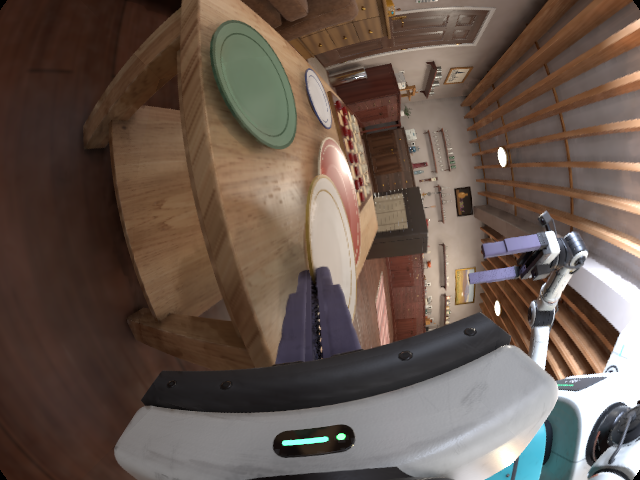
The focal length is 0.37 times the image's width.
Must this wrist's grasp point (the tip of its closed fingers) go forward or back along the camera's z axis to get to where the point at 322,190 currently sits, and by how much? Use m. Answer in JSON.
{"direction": "forward", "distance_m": 0.054}

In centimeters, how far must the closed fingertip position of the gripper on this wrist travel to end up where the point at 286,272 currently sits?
7.2

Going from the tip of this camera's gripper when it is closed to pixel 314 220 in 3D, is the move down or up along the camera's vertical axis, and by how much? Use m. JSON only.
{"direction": "up", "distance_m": 0.056}

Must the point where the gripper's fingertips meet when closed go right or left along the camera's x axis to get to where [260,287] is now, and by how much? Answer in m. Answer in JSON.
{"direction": "left", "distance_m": 0.053}

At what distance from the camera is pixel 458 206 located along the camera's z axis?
4.628 meters

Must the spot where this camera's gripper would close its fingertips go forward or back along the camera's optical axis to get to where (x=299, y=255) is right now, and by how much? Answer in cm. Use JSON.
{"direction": "forward", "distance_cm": 9.9}

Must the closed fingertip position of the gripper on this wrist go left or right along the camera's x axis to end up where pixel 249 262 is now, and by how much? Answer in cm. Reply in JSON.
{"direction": "left", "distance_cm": 6.0}

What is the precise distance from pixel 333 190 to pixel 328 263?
0.095 metres

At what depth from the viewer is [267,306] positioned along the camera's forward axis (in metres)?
0.223

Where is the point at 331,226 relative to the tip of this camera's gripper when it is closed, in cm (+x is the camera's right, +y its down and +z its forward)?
(1.8, -5.3, 9.6)

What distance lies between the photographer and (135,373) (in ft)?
1.215

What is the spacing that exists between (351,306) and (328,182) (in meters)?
0.161

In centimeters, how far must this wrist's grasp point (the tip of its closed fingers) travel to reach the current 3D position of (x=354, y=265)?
15.5

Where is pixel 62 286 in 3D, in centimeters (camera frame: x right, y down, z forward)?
(-49.9, 9.0, 25.7)

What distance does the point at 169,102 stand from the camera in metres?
0.537

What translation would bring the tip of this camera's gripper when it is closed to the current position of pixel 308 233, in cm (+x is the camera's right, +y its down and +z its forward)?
(-0.6, -4.1, -1.7)

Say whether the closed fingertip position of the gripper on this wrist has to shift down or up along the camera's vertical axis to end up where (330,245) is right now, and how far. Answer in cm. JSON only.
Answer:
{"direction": "up", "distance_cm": 2.9}

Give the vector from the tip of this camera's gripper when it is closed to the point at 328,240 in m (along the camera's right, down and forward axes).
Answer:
(0.013, -0.035, 0.074)

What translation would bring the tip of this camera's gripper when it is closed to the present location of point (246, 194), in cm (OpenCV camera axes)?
(-6.6, -7.9, 0.9)

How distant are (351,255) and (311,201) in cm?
16.2
